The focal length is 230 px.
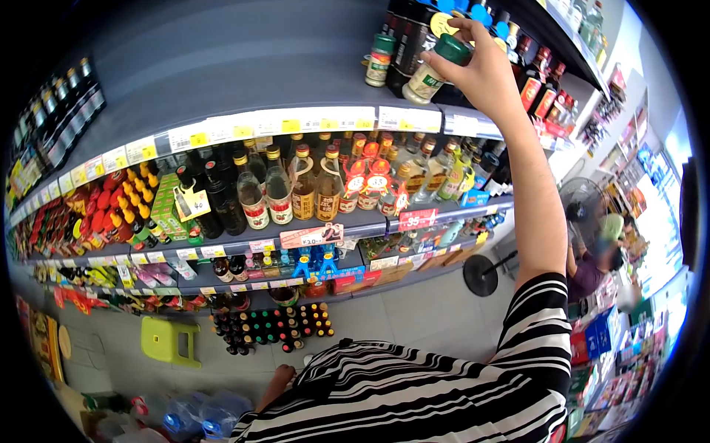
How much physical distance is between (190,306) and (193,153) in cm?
102.4

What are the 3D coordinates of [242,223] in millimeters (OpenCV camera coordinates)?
(-304, 27, 584)

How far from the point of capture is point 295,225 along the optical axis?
636 mm

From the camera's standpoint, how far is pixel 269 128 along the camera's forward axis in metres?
0.312

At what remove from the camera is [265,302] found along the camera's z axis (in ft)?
4.106

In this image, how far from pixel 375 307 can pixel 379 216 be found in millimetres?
1005

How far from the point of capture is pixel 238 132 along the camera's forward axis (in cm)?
29.8

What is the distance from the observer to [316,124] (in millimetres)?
330

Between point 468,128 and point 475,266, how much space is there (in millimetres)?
1528

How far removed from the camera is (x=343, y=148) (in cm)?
61.1

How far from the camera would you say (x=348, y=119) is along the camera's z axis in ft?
1.126

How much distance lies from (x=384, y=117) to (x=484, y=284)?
1847 mm

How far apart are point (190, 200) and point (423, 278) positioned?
1.470 m

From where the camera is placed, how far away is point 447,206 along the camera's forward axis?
0.780 meters

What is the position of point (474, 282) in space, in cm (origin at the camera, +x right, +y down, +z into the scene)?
(102.9, 56.9, 163.9)

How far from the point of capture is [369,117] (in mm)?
347

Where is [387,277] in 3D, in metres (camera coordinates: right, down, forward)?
(0.199, 0.351, 1.231)
